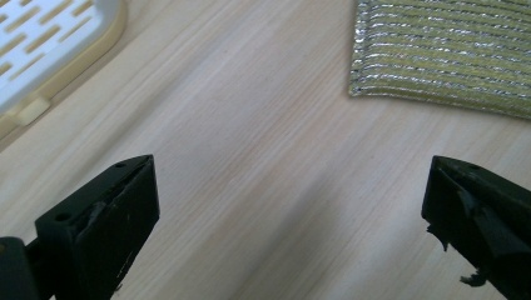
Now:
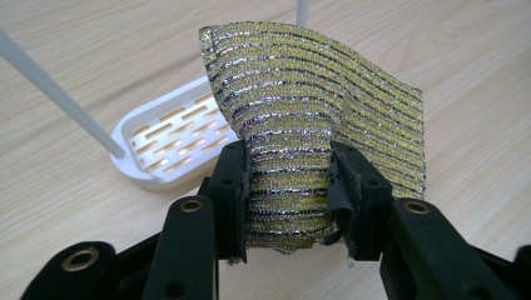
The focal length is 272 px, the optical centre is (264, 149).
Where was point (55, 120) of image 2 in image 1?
out of view
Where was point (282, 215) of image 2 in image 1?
moved
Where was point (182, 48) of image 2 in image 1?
out of view
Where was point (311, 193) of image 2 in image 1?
moved
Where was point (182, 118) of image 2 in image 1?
out of view
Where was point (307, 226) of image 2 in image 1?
moved
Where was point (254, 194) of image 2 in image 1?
moved
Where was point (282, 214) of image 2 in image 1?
moved
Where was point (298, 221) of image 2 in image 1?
moved
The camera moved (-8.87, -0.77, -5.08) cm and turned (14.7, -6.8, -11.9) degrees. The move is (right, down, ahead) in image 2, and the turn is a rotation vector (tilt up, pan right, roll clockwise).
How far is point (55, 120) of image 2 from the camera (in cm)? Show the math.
Same point in image 1: out of view, so can't triangulate
Estimated depth ≈ 23.9 cm
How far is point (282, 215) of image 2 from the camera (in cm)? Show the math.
Same point in image 1: it moved, so can't triangulate
Estimated depth ≈ 8.8 cm
